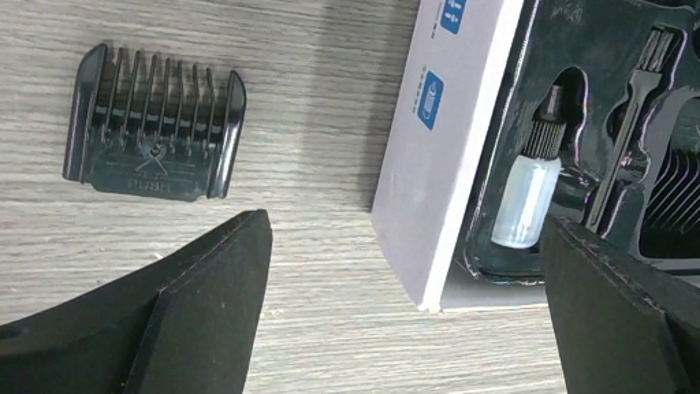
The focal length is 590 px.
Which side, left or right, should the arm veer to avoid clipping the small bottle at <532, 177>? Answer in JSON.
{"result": "left"}
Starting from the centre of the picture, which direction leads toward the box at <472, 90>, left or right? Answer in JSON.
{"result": "right"}
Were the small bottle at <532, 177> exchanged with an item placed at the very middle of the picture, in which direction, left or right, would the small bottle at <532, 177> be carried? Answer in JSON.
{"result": "left"}
